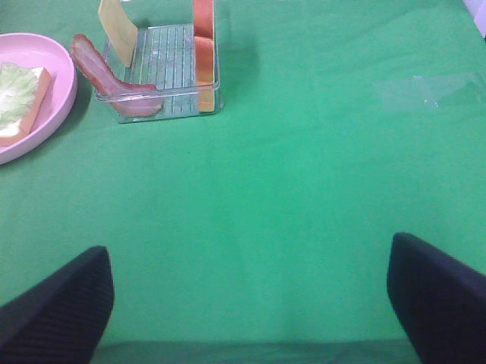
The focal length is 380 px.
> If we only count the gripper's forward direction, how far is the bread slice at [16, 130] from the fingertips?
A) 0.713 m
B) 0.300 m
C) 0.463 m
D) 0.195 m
B
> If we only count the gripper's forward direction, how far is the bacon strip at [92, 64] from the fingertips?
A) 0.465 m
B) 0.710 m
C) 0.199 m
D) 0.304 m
D
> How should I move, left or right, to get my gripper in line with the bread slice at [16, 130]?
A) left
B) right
A
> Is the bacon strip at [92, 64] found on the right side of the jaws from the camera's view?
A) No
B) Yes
A
